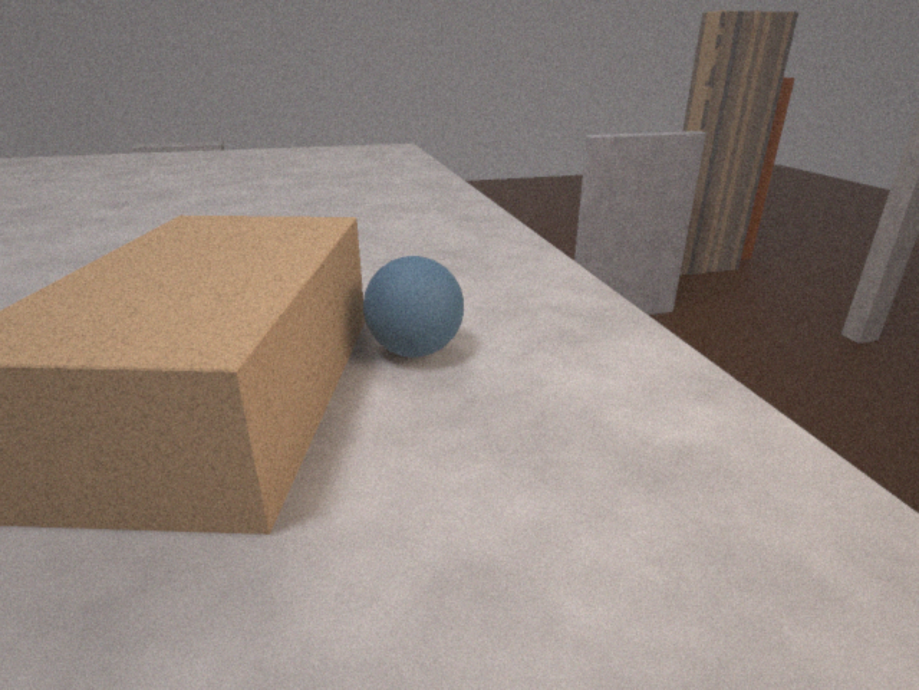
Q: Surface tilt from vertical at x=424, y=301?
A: 28 deg
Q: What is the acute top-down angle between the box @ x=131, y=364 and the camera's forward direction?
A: 2 deg
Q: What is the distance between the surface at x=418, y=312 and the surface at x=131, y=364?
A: 0.168 m
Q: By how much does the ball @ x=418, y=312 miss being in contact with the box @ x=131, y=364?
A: 0.010 m
